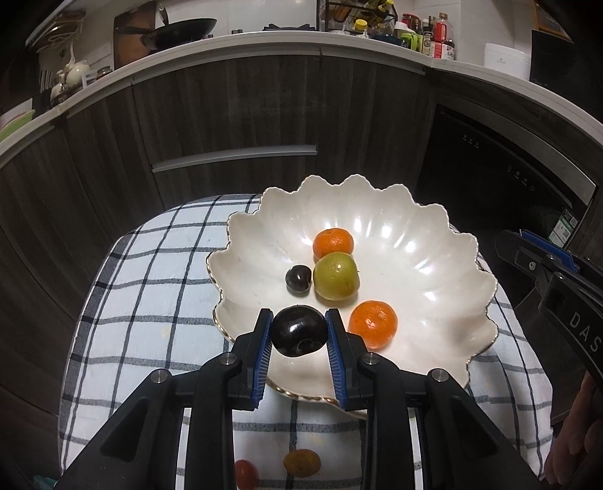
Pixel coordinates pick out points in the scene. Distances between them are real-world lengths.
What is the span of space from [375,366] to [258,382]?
39mm

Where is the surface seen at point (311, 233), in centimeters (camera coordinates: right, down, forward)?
(1.6, -2.9, 29.6)

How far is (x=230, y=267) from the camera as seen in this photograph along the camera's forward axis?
21.3 cm

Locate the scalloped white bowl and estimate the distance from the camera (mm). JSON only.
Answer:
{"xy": [433, 233], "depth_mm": 256}

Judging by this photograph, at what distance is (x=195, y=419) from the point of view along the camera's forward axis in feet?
0.146

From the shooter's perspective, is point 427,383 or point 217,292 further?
point 217,292

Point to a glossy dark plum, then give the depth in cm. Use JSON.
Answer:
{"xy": [299, 335], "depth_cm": 10.3}

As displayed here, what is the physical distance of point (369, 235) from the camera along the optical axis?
0.299 m

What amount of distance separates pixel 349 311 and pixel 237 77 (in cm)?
67.8

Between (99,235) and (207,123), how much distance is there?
2.363 ft

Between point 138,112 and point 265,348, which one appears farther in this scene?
point 138,112

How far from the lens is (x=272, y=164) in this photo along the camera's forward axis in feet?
2.413

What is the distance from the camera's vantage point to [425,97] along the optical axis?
1.865ft

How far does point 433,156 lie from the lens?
0.656 meters

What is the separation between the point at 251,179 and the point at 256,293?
63.0cm

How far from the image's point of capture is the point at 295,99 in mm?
583

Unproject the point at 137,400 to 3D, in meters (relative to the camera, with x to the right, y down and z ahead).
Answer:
(-0.048, 0.043, 0.047)

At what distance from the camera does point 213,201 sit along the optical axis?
37.4 cm

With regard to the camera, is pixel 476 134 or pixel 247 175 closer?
pixel 476 134
